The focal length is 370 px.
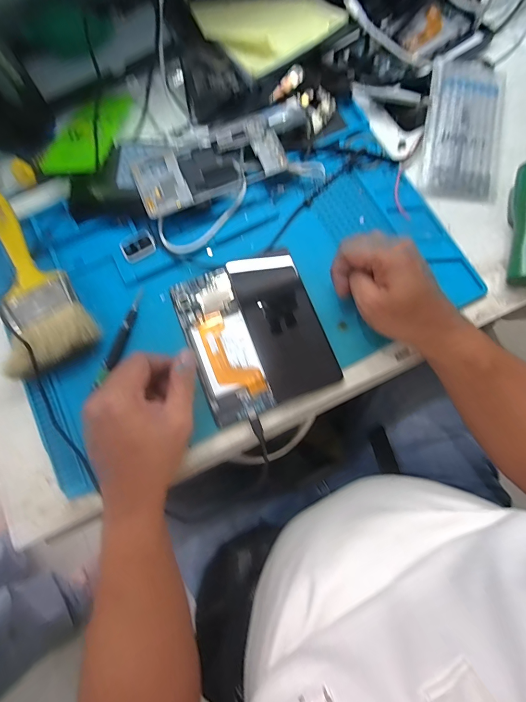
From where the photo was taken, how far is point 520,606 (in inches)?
8.58

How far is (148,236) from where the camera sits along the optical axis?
41.0 centimetres

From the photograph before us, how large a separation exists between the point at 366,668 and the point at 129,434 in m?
0.221

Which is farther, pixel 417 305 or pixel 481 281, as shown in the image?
pixel 481 281

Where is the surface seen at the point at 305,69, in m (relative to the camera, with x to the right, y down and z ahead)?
(0.050, -0.333, 0.431)

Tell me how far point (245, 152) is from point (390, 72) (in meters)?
0.210

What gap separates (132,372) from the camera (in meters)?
0.318

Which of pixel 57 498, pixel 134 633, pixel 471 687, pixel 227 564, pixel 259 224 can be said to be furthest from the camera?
pixel 227 564

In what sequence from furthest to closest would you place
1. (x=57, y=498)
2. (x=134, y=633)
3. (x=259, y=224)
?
1. (x=259, y=224)
2. (x=57, y=498)
3. (x=134, y=633)

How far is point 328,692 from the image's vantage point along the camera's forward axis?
0.774ft

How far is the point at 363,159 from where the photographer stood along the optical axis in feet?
1.441

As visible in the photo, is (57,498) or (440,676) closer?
(440,676)

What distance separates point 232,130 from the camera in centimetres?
41.2

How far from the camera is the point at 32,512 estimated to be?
1.191 ft

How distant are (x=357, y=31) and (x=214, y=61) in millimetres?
176

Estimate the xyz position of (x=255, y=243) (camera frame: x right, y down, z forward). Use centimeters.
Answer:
(-0.9, -12.3, 41.7)

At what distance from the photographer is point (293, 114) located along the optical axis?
424 millimetres

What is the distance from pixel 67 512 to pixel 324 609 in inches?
9.82

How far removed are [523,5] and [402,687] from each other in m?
0.753

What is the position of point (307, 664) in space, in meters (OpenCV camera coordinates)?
(0.030, 0.212, 0.262)

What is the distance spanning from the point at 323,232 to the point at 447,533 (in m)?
0.313

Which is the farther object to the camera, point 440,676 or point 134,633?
point 134,633

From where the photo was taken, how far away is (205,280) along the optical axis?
401mm
